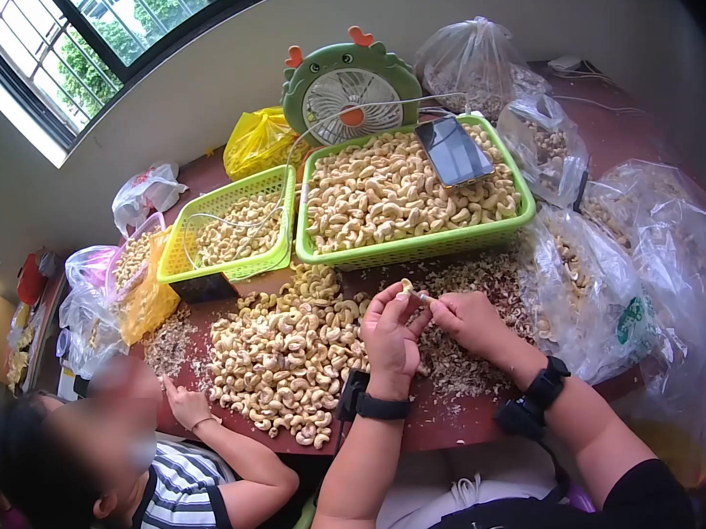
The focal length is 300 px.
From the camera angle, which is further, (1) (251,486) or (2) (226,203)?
(2) (226,203)

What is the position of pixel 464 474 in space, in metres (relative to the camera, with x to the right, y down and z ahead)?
(0.199, 0.345, 0.383)

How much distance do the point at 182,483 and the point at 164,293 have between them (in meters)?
0.420

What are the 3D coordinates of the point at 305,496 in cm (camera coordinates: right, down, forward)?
(-6.5, 36.8, 36.4)

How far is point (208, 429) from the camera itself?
35.6 cm

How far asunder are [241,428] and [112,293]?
0.602 m

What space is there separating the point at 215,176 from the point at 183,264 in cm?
39.6

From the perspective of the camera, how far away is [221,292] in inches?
22.43

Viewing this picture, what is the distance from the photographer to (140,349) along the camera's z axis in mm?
583

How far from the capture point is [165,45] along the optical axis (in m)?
0.731

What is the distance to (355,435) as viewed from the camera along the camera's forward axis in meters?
0.310

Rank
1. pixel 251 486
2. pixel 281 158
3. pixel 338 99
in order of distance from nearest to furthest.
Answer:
pixel 251 486 < pixel 338 99 < pixel 281 158

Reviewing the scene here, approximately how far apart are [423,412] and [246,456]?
0.255 m

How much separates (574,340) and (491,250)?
19.2 centimetres

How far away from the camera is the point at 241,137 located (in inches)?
26.45

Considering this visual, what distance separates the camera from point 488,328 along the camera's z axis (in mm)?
312

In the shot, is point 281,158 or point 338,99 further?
point 281,158

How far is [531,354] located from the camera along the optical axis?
289 mm

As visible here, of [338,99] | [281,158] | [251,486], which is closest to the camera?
[251,486]

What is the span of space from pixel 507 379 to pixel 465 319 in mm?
116

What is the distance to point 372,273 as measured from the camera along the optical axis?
48.5cm

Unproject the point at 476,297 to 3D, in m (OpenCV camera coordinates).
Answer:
(0.146, 0.038, 0.328)
